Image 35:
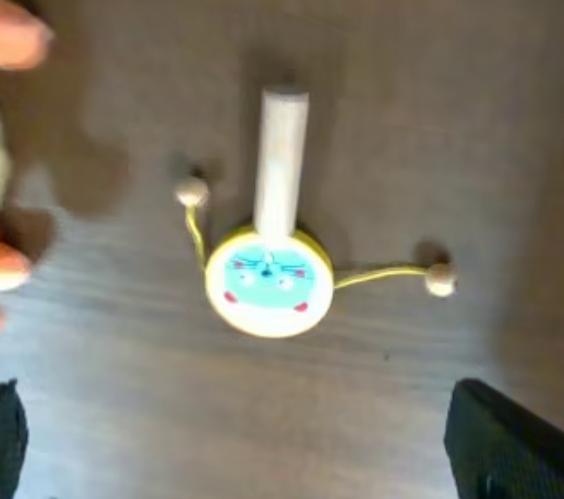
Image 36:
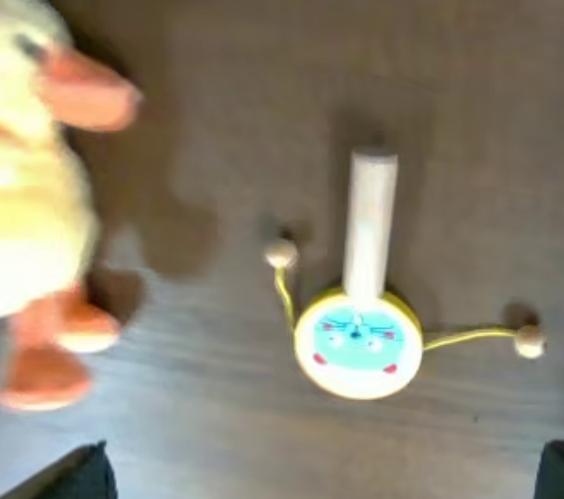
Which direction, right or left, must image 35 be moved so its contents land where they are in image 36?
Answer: Right
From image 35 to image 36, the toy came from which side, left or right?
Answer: Left
